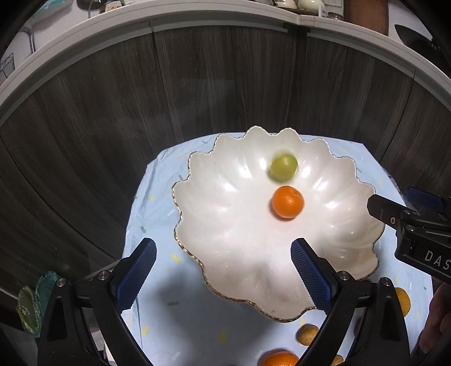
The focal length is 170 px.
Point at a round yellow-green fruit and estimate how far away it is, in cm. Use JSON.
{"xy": [282, 167], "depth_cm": 25.8}
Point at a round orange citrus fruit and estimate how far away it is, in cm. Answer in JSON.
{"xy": [287, 202], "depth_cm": 21.4}
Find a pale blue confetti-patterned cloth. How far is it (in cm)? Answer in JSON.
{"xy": [158, 203], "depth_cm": 26.7}
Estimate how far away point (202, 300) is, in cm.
17.7
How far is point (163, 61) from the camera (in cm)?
26.3
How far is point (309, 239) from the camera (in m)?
0.215
